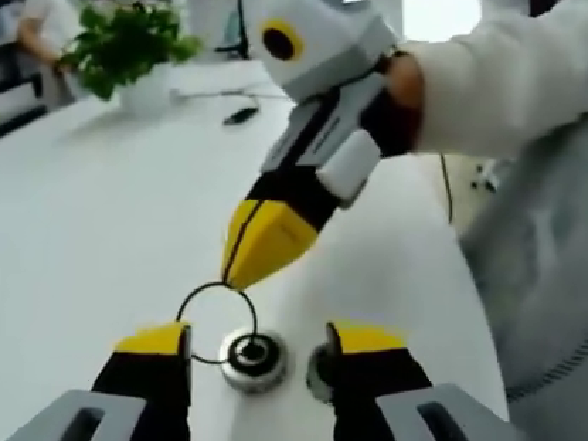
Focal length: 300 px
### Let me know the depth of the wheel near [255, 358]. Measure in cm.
17 cm.

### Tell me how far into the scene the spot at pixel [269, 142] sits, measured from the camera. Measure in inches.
19 in.

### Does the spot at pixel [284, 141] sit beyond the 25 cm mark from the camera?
No.

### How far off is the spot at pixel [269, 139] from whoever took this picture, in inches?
19 in.

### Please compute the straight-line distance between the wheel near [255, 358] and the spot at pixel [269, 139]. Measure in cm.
40 cm.

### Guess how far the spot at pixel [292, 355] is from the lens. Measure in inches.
7 in.

